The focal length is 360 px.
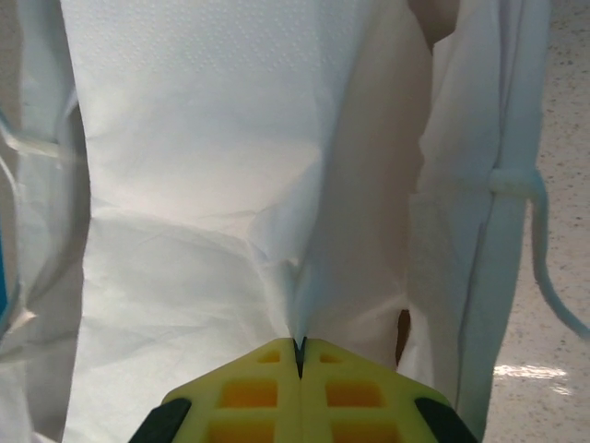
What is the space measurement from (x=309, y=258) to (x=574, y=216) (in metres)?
0.27

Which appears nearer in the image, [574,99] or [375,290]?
[375,290]

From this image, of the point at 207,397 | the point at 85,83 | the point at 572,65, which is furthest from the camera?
the point at 572,65

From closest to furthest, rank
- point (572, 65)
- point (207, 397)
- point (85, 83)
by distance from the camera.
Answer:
1. point (207, 397)
2. point (85, 83)
3. point (572, 65)

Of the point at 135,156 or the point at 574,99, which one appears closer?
the point at 135,156

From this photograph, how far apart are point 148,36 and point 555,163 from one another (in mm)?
293

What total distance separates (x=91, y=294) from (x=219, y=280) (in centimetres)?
4.0

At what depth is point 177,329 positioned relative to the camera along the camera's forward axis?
0.11m

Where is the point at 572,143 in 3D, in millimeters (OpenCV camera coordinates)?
(204, -61, 265)

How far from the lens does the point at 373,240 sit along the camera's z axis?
11.5 cm

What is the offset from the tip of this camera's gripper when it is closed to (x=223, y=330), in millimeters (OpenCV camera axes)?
(-23, -4, 13)

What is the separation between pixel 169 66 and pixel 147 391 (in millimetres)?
94

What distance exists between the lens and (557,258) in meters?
0.27

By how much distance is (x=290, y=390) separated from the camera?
0.214 feet

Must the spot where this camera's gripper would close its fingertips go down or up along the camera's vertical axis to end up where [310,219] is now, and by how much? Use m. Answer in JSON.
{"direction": "up", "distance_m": 0.036}

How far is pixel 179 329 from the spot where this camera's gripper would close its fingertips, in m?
0.04

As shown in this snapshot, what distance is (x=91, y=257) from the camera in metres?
0.11

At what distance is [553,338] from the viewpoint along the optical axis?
0.28 m

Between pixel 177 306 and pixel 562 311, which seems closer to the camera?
pixel 177 306

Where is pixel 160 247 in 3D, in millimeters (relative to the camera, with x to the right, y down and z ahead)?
(-40, 7, 106)

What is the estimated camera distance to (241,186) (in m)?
0.10

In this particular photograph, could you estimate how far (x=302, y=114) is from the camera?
9.3cm

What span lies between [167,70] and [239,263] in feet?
0.18

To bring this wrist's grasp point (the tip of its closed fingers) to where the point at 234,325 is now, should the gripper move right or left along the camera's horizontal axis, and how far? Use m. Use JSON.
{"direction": "left", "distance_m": 0.019}

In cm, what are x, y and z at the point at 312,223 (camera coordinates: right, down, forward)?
(0.4, 0.0, 9.4)

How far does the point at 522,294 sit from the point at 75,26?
32.3 cm

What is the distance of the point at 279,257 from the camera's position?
9.3 centimetres
